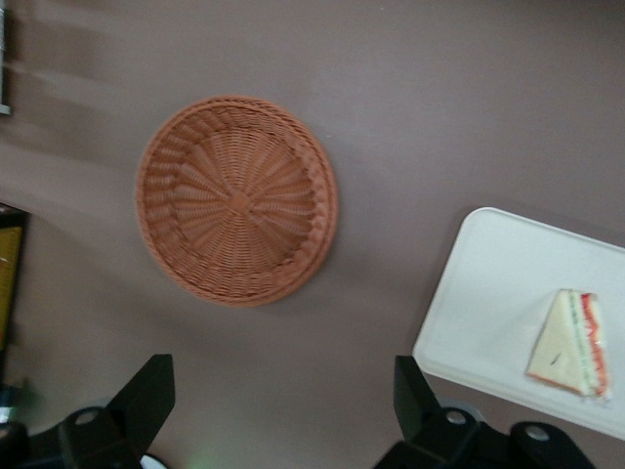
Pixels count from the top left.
Prompt: What three-part shift, in the hand's frame, reaches the basket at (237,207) (metres)? Just the number. Use signs: + is right and down and forward.
Response: (-0.102, -0.032, 0.419)

